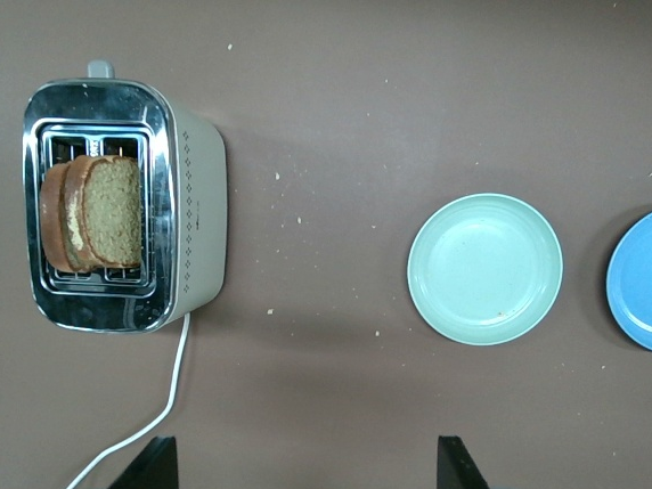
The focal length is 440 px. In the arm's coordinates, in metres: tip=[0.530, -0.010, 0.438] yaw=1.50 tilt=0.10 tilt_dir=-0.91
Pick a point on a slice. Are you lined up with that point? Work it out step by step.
Slice: at (103, 182)
Going straight down, the gripper lands at: (354, 272)
Offset right in the image ≈ -0.223 m
Offset up in the image ≈ 0.116 m
Image right, in the arm's axes = (cos(yaw), sin(yaw)) = (cos(1.50), sin(1.50)) = (0.071, 0.997)
Image up, in the arm's axes = (-sin(yaw), cos(yaw)) = (-0.997, 0.071)
Move = offset right × image right + offset up × image up = -0.223 × (0.071, 0.997) + 0.116 × (-0.997, 0.071) = (-0.131, -0.214) m
Goal = tip + move = (0.530, -0.010) + (-0.131, -0.214) = (0.399, -0.224) m
Length of the move = √((-0.131)² + (-0.214)²) = 0.251 m
Lined up (within 0.02 m)? 0.251 ≥ 0.02, so no
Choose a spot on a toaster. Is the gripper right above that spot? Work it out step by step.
Toaster: at (98, 114)
Going straight down, the gripper lands at: (354, 272)
Offset right in the image ≈ -0.232 m
Offset up in the image ≈ 0.181 m
Image right, in the arm's axes = (cos(yaw), sin(yaw)) = (cos(1.50), sin(1.50)) = (0.071, 0.997)
Image up, in the arm's axes = (-sin(yaw), cos(yaw)) = (-0.997, 0.071)
Move = offset right × image right + offset up × image up = -0.232 × (0.071, 0.997) + 0.181 × (-0.997, 0.071) = (-0.197, -0.218) m
Goal = tip + move = (0.530, -0.010) + (-0.197, -0.218) = (0.333, -0.228) m
Length of the move = √((-0.197)² + (-0.218)²) = 0.294 m
Lined up (within 0.02 m)? 0.294 ≥ 0.02, so no
